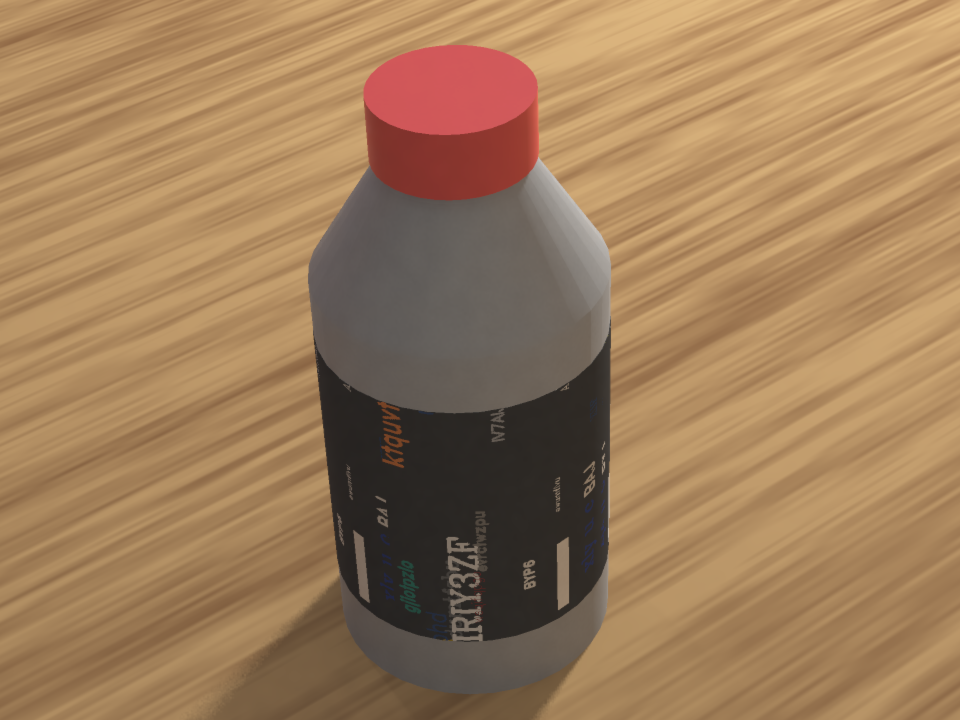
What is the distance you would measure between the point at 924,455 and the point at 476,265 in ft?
0.493

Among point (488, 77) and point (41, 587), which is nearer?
point (488, 77)

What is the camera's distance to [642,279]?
0.505 meters

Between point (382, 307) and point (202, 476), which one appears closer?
point (382, 307)

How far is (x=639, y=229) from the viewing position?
523 millimetres

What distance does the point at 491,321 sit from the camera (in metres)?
0.345

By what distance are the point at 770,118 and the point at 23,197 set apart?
0.681 feet

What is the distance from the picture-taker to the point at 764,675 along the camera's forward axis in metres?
0.400

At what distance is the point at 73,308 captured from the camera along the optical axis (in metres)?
0.504

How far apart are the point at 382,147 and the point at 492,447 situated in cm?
5.8

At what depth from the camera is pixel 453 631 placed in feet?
1.271

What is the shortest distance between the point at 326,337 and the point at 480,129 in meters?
0.051

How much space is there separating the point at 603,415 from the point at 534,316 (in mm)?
37

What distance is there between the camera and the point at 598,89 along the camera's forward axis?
579 mm

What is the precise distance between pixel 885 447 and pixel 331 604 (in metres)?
0.131

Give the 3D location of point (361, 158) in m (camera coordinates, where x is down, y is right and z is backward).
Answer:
(-0.056, -0.033, -0.554)

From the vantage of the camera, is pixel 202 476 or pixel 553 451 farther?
pixel 202 476

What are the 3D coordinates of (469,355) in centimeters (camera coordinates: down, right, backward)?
(-0.1, -0.2, -34.6)

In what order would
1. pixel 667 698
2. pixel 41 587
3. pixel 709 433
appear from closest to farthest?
pixel 667 698, pixel 41 587, pixel 709 433

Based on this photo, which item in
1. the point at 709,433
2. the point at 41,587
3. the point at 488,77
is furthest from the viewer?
the point at 709,433

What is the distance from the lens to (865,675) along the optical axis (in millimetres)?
399

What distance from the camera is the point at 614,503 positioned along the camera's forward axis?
0.441 meters

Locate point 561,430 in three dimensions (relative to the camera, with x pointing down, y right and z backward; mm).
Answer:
(13, 15, -364)
